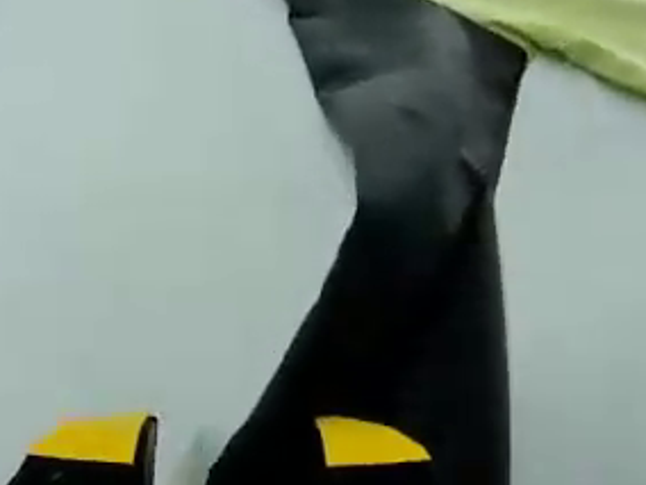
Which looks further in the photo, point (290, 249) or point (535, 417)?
point (290, 249)

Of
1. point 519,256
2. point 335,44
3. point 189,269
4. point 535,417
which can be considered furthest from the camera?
point 335,44

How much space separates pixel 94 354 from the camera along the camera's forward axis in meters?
0.158

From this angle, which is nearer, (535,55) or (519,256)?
(519,256)

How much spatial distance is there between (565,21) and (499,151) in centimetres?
8.0

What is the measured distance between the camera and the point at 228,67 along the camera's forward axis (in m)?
0.208

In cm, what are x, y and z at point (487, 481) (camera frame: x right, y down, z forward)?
(4.8, 6.5, 11.6)

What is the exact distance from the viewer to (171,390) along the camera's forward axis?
0.148 meters

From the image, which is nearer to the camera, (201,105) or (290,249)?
(290,249)

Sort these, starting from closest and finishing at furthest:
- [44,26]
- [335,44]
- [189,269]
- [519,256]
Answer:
1. [519,256]
2. [189,269]
3. [335,44]
4. [44,26]

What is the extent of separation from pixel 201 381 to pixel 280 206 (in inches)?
2.62

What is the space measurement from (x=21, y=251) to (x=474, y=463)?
19.7 cm

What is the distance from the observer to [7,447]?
145mm

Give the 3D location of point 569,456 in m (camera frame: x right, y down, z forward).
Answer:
(0.075, 0.061, 0.117)

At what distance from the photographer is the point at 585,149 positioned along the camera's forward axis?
15.6 cm

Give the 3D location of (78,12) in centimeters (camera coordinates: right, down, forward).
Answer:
(-15.9, -15.6, 26.7)

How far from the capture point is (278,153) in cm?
18.1

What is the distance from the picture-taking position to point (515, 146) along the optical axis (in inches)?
6.36

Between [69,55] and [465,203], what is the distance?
0.240 metres

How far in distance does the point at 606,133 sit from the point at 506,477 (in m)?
0.122

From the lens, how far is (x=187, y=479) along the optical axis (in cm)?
13.4

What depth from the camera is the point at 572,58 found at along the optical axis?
169 mm
